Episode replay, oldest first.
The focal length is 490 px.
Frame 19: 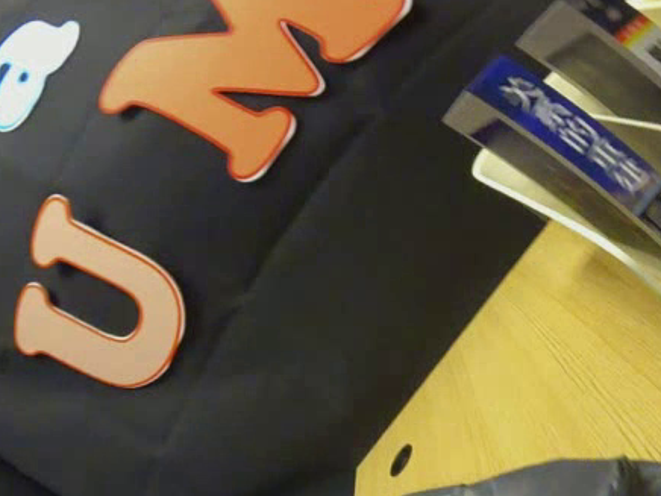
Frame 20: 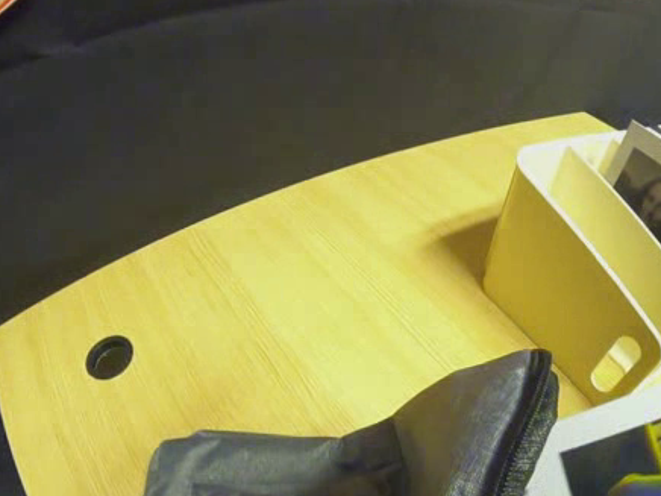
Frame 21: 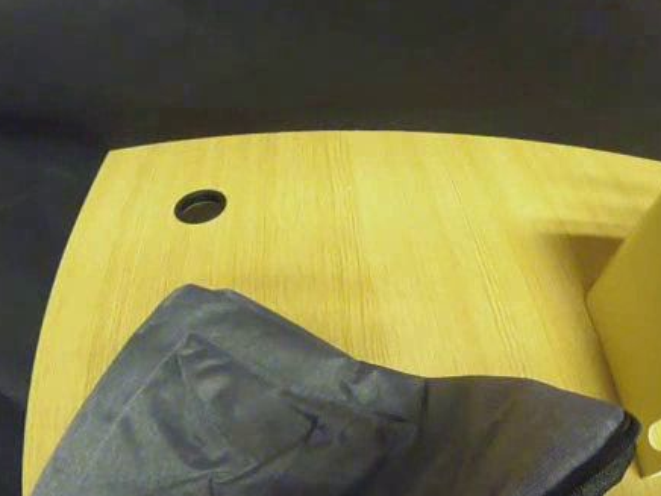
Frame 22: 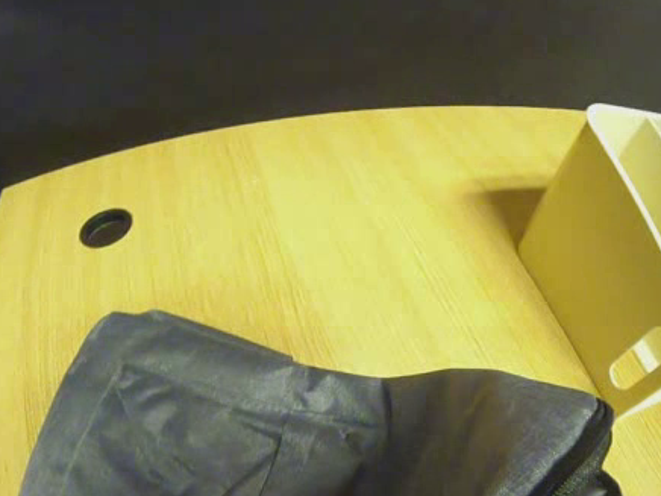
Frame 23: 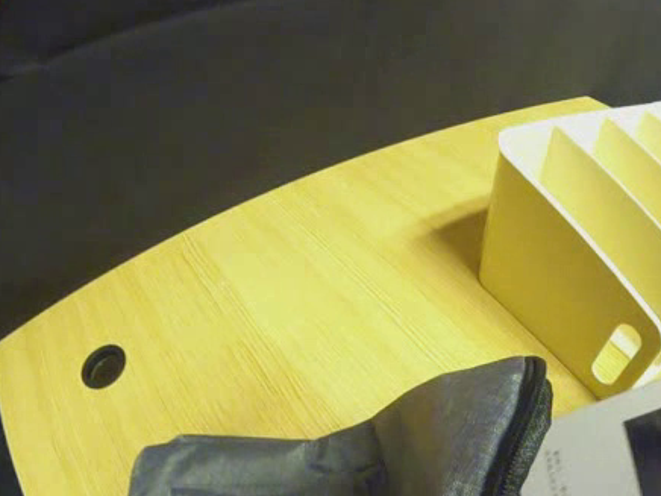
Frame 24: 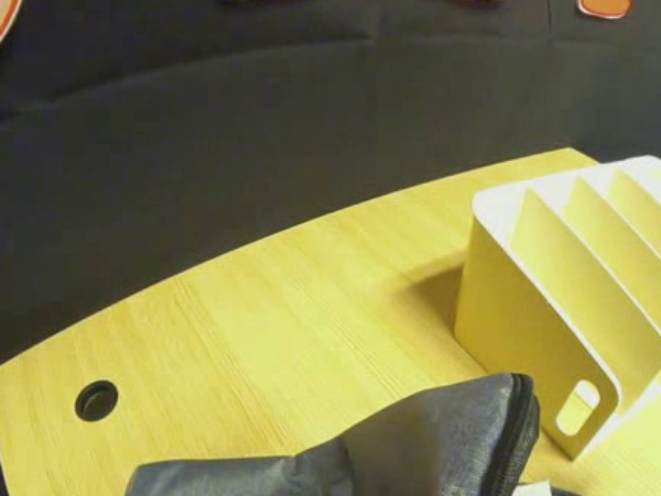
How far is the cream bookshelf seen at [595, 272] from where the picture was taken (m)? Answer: 0.394 m
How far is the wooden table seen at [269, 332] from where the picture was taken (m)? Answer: 0.538 m
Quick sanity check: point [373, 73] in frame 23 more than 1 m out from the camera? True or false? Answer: false
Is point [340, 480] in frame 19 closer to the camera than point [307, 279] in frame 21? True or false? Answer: false
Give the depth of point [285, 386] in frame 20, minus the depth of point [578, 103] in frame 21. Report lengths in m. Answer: -0.126 m
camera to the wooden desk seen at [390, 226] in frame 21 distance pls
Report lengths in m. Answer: 0.500 m
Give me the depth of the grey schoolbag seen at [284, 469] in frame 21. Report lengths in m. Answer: 0.284 m
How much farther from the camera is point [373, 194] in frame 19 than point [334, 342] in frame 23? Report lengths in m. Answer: 0.235 m
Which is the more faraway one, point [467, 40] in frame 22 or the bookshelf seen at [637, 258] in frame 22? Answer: point [467, 40] in frame 22
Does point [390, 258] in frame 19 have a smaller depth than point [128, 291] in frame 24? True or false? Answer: false
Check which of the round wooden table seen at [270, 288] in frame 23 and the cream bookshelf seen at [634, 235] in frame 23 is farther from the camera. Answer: the round wooden table
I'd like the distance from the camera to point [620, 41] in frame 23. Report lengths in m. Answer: 0.637 m
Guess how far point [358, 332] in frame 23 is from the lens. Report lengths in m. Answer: 0.462 m
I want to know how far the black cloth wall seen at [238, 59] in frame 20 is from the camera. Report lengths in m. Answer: 0.463 m
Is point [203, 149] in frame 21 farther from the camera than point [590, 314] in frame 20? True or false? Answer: true
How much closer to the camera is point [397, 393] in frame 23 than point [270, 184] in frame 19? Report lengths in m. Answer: 0.291 m
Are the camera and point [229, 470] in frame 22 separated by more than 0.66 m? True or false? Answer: false
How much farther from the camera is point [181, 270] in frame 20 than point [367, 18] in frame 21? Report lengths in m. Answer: 0.094 m
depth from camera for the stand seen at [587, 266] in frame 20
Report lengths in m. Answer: 0.361 m
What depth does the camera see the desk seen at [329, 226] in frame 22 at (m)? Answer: 0.473 m
